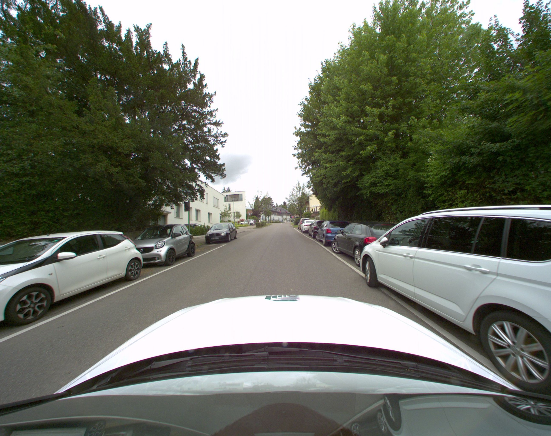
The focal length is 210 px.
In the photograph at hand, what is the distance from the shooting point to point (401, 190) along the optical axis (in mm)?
9866

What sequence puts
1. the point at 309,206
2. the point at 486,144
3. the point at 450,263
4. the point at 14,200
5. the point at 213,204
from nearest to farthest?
the point at 450,263 < the point at 486,144 < the point at 14,200 < the point at 213,204 < the point at 309,206

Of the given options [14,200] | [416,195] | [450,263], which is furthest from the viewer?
[416,195]

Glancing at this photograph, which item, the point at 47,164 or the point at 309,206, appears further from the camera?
the point at 309,206

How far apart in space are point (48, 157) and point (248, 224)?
47.1 m

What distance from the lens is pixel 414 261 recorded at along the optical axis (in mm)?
3125

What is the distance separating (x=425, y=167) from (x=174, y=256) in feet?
35.1

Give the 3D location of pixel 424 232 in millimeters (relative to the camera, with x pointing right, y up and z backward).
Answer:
(2191, -238, -3105)

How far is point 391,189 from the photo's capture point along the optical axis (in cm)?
1050

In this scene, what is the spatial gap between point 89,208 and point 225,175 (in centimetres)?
798

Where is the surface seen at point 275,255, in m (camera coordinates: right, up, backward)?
(-0.17, -1.58, -8.61)

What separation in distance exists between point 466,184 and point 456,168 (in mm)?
732

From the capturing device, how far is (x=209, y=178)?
14.9 m

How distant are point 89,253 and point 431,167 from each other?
11.1m

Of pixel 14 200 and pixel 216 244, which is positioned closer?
pixel 14 200

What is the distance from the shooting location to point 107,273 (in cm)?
493

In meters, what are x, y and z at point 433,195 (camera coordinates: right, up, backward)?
(6.00, 0.81, -8.01)

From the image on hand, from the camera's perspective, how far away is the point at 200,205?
34668 millimetres

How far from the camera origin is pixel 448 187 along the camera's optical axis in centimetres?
747

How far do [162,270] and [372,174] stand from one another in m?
10.7

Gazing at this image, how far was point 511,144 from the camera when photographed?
475cm

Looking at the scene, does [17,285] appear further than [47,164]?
No

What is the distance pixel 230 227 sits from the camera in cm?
1591
